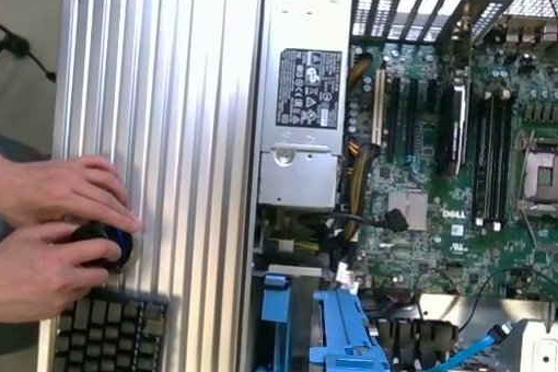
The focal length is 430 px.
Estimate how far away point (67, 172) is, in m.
0.466
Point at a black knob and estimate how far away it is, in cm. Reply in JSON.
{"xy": [92, 231], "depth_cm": 47.3}
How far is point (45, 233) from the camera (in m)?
0.443
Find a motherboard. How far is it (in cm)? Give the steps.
Position in the image: (512, 193)
Endpoints: (481, 283), (489, 43)
Span in the image = sqrt((489 - 481)^2 + (283 - 43)^2) = 240 px
Actual span ≈ 27.9 cm
Distance from the camera = focal length * actual span / span in the image = 430 * 27.9 / 240 = 50.0 cm
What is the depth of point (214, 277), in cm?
52.6
